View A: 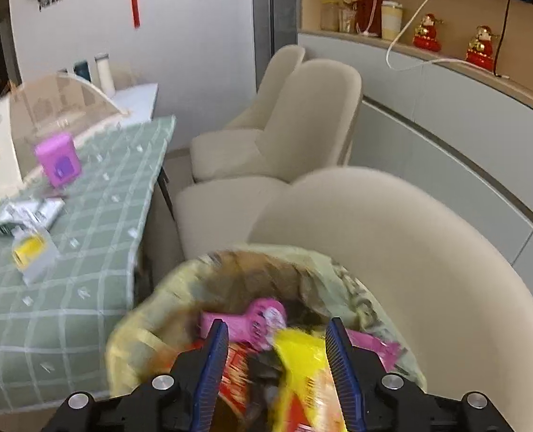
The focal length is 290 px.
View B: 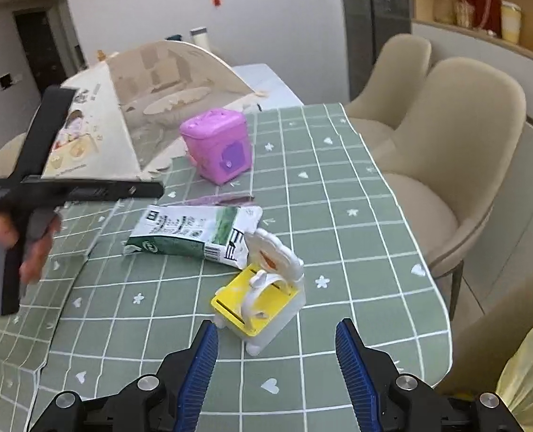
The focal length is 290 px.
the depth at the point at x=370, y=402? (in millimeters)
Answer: 66
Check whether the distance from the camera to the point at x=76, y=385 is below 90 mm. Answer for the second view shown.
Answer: No.
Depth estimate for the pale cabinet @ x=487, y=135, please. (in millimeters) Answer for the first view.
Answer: 457
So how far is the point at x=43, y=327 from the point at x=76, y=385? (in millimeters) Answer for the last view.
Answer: 117
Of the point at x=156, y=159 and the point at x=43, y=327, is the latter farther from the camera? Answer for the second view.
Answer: No.
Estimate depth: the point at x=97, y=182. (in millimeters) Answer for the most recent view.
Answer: 203
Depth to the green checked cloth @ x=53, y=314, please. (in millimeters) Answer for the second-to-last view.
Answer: 261
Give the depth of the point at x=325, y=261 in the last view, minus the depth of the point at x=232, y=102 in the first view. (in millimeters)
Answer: -1905
